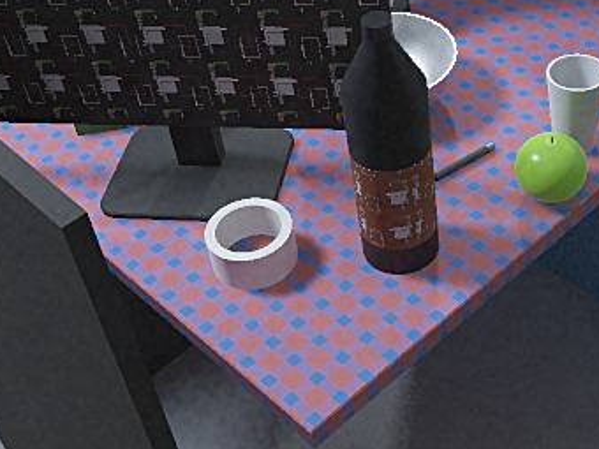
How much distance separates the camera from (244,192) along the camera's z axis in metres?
1.31

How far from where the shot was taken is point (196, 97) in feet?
4.14

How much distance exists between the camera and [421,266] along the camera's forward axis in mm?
1185

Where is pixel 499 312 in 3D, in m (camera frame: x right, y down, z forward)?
(0.403, 0.178, 2.125)

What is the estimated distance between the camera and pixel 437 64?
1.40 m

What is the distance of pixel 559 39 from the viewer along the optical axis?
57.41 inches

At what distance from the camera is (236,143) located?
1376 millimetres

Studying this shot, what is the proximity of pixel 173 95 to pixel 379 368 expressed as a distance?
414 millimetres

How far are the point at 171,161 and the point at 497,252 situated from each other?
440mm

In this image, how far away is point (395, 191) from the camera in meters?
1.10

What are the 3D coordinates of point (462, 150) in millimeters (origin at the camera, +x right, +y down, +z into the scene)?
(204, -93, 1321)

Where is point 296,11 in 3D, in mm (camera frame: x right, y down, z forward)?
(-3, -230, 1145)

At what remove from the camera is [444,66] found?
1.39m

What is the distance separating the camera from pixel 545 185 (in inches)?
46.77
